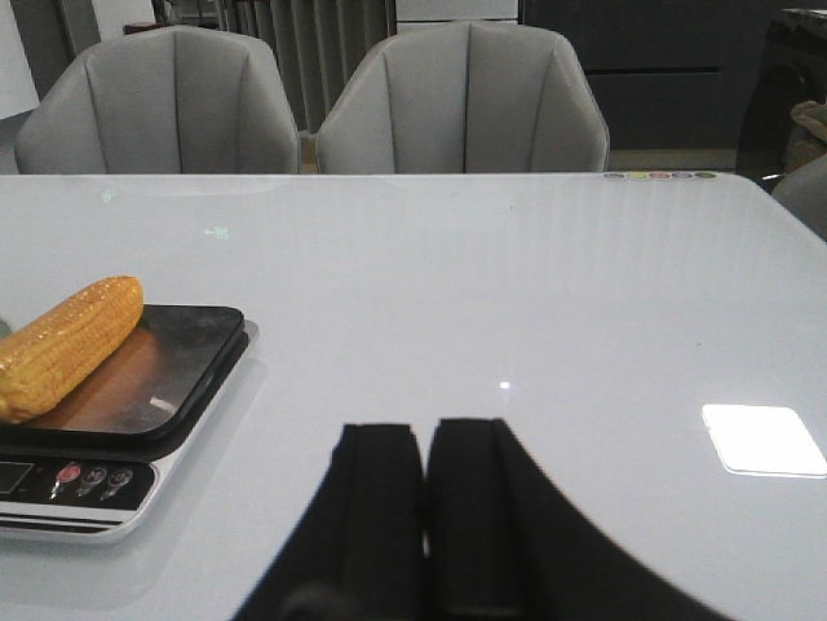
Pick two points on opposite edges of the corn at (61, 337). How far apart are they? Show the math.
True size ≈ 4.6 cm
Opposite edges: (46, 313), (86, 376)
Size in the image = √((86 − 46)² + (376 − 313)²) = 75 px
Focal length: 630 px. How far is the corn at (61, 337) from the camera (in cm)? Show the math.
Depth = focal length × true size / size in the image = 630 × 4.6 / 75 = 38.6 cm
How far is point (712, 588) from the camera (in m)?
0.297
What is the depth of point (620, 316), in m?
0.517
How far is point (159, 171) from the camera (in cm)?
120.9
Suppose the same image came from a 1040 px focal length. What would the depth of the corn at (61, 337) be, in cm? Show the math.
Depth = focal length × true size / size in the image = 1040 × 4.6 / 75 = 63.8 cm
